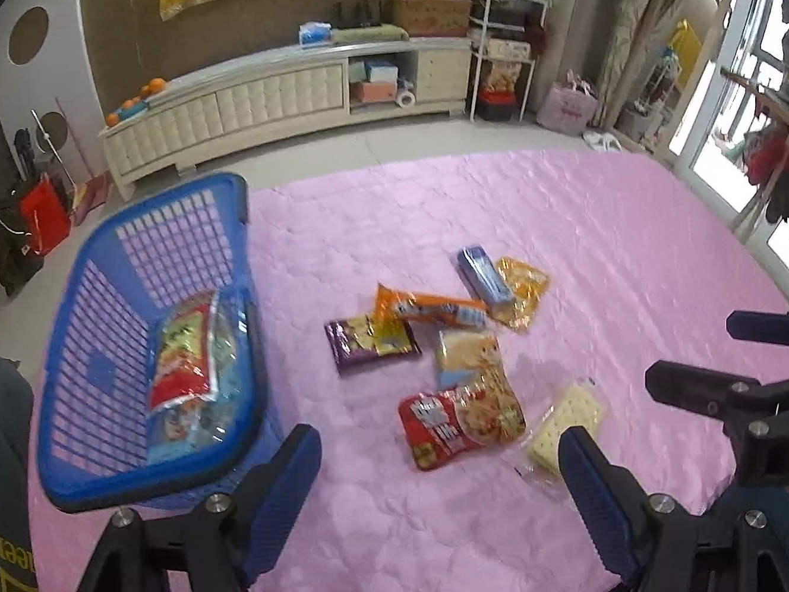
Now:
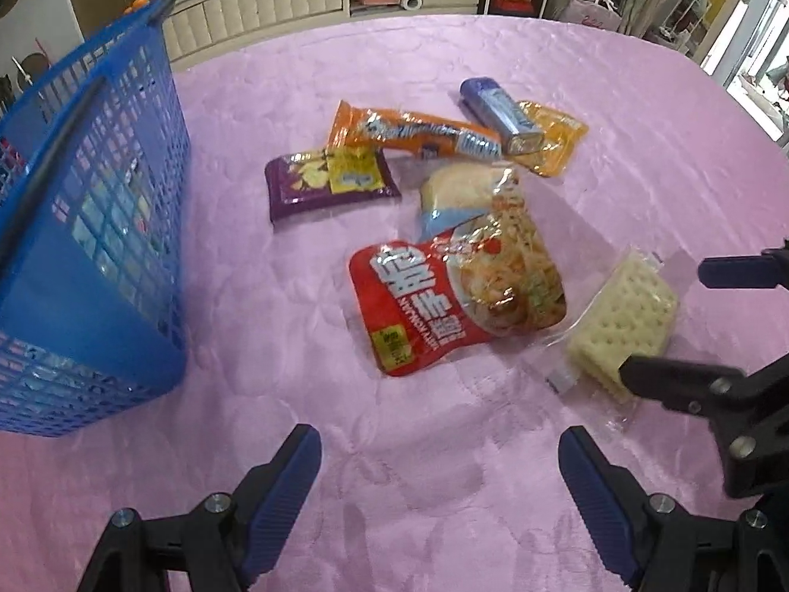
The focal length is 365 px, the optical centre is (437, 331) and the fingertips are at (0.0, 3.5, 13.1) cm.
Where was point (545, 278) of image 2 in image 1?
[512, 410]
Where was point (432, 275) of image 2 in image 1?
[446, 415]
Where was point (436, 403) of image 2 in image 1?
[450, 485]
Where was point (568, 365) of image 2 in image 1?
[527, 460]
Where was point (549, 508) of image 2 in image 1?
[518, 543]
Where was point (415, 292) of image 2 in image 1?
[437, 425]
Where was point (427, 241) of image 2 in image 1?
[442, 393]
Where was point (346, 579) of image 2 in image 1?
[401, 586]
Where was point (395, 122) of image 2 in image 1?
[416, 303]
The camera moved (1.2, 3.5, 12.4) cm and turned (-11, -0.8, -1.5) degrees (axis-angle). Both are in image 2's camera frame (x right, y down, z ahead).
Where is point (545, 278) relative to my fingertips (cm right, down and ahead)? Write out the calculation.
In image 1: (512, 410)
Lens distortion: too large to triangulate
Estimated depth ≈ 17.0 cm
Right of the camera ≈ 5.2 cm
Down from the camera ≈ -2.6 cm
Offset = (right, down, depth) − fingertips = (5.2, -2.6, 17.0) − (0.0, 3.5, 13.1) = (5.2, -6.1, 3.9) cm
Between the fingers? no
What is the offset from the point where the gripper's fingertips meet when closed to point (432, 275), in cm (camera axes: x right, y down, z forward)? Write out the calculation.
In image 1: (446, 415)
Lens distortion: small
Without the rotation = (446, 415) rotated by (11, 0.8, 1.5) degrees = (450, 344)
Disparity in y = 344 − 275 = 69 px
Pixels from centre = 344 − 331 = 13 px
Depth = (focal length × move down − pixels from centre × move ahead) ÷ disparity = (365 × 3.5 − 13 × 12.4) ÷ 69 = (1277.5 − 161.2) ÷ 69 = 1116.3 ÷ 69 = 16.2 cm
Right of the camera = (x − centre x) × depth ÷ focal length = (432 − 437) × 16.2 ÷ 365 = -0.2 cm
Down from the camera = (y − centre y) × depth ÷ focal length = (275 − 331) × 16.2 ÷ 365 = -2.5 cm
Offset = (right, down, depth) − fingertips = (-0.2, -2.5, 16.2) − (0.0, 3.5, 13.1) = (-0.2, -6.0, 3.1) cm
Between the fingers? no
